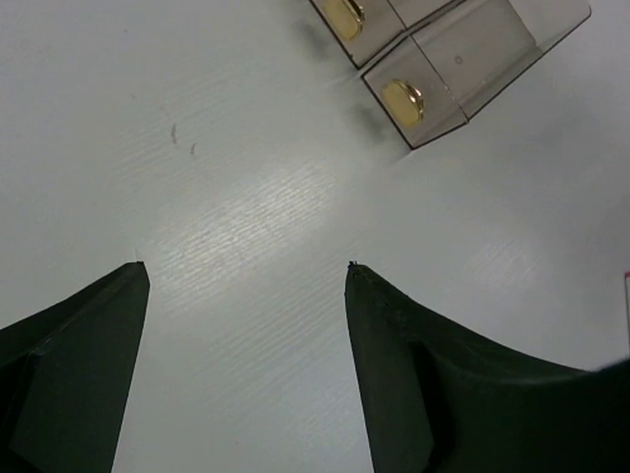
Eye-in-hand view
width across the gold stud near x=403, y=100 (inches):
1
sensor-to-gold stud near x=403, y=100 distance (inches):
15
